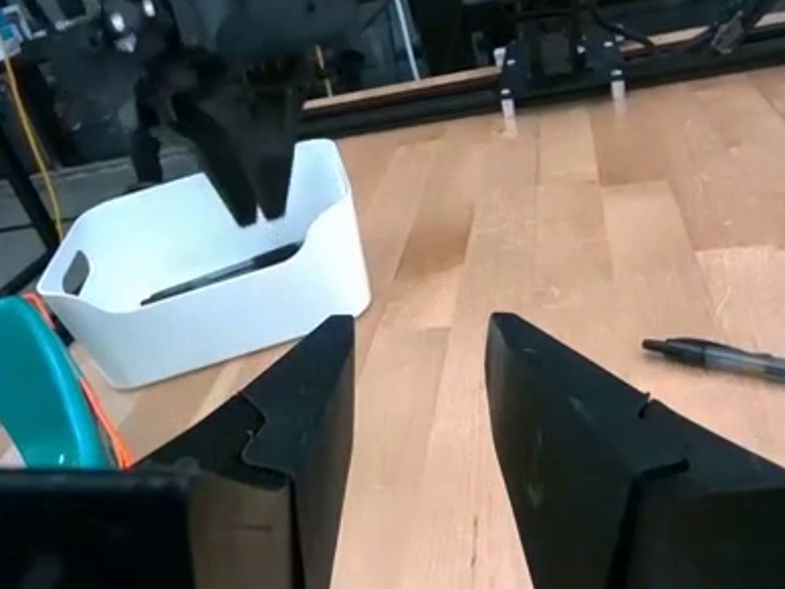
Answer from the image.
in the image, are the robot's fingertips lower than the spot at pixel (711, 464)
No.
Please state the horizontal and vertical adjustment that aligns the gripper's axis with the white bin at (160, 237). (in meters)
Shift 0.169 meters left and 0.119 meters down.
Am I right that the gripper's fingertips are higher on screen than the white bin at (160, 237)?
No.
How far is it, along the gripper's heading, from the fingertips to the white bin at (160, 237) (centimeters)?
37.4 centimeters along the approach axis.
